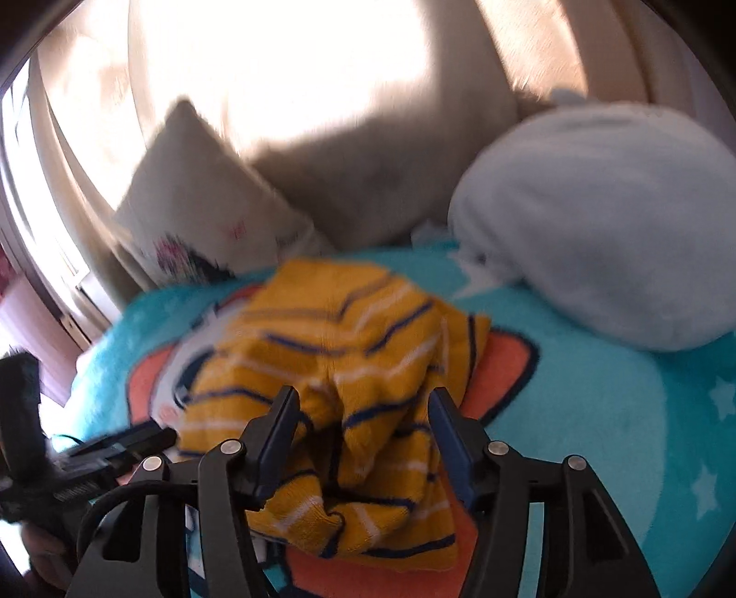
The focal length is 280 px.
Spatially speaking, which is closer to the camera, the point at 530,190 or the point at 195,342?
the point at 530,190

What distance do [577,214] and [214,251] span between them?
42.7 centimetres

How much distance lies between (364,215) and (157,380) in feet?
1.306

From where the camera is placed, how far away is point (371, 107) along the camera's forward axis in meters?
0.266

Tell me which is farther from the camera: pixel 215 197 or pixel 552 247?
pixel 215 197

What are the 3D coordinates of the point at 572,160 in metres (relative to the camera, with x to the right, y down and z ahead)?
(0.154, -0.115, 0.140)

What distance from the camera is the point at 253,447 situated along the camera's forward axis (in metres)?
0.077

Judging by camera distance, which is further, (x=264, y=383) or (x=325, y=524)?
(x=264, y=383)

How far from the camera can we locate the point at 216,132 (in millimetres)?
236

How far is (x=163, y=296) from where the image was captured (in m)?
0.524

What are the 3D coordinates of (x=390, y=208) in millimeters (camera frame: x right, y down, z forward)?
(42, -162, 399)

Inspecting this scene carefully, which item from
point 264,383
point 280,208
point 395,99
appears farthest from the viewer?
point 280,208

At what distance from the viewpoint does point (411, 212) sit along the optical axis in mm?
397

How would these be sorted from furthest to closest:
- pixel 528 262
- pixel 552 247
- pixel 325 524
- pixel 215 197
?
pixel 215 197 > pixel 528 262 > pixel 552 247 > pixel 325 524

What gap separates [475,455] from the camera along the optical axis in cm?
7.2

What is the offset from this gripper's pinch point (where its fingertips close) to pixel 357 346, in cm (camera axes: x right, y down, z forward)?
(-0.4, -2.0, 3.1)

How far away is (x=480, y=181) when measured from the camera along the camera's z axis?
23.3 centimetres

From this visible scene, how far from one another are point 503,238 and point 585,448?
18.3 centimetres

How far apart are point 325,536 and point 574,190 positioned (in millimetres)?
254

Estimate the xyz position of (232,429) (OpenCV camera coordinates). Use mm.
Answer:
(-70, 61, 133)

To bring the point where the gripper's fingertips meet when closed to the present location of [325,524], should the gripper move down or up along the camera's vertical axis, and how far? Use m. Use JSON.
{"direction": "down", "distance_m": 0.050}

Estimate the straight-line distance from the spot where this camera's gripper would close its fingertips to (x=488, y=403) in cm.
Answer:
11.0

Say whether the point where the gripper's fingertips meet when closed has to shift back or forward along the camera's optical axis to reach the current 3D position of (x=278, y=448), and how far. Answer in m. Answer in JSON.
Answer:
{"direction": "back", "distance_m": 0.045}

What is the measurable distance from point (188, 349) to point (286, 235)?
215 mm

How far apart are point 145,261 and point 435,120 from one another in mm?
660

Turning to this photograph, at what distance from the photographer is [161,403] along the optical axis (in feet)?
0.935

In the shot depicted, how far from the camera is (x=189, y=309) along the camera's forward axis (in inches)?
16.92
